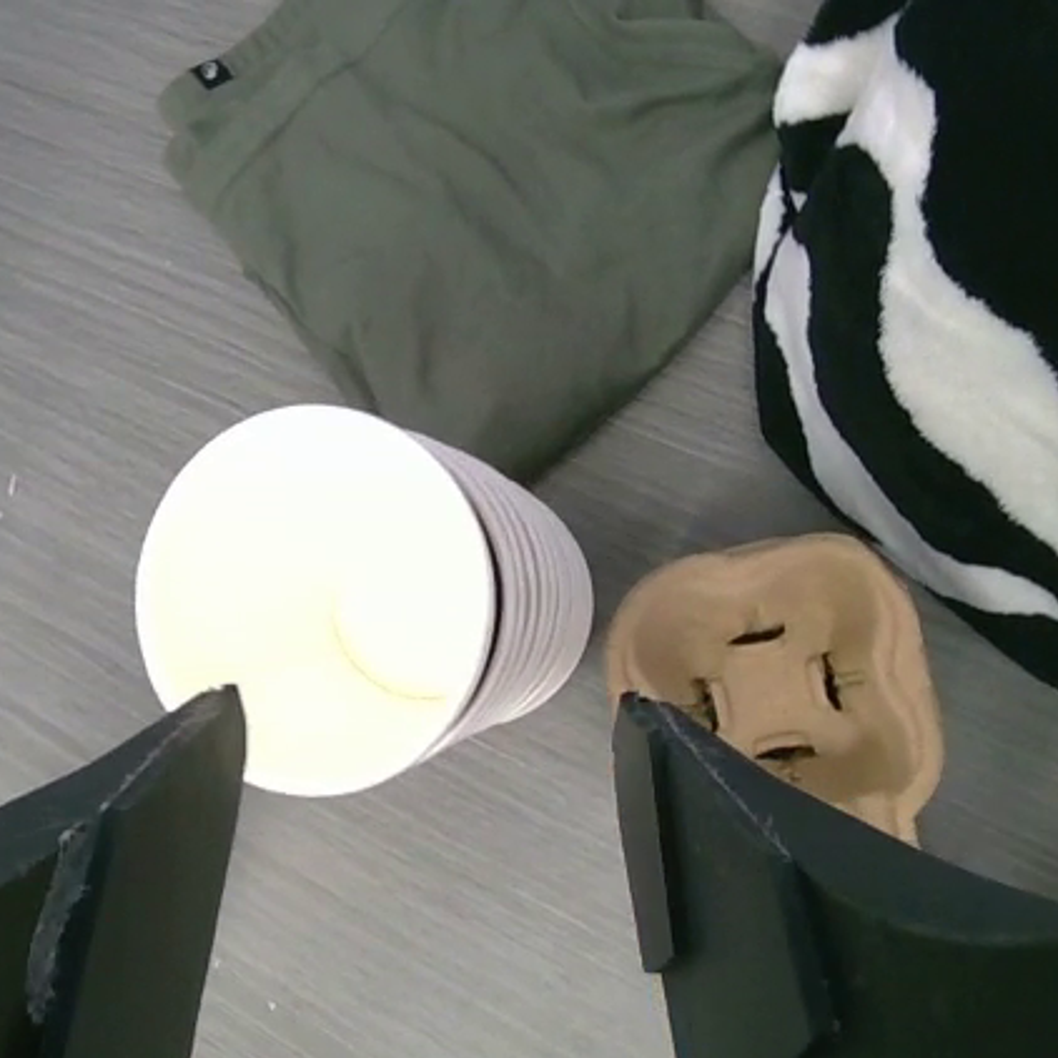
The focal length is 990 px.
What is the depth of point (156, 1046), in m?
0.109
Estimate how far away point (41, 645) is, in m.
0.518
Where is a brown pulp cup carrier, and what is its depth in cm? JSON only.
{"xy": [783, 640], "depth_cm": 36.7}
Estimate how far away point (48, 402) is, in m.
0.529
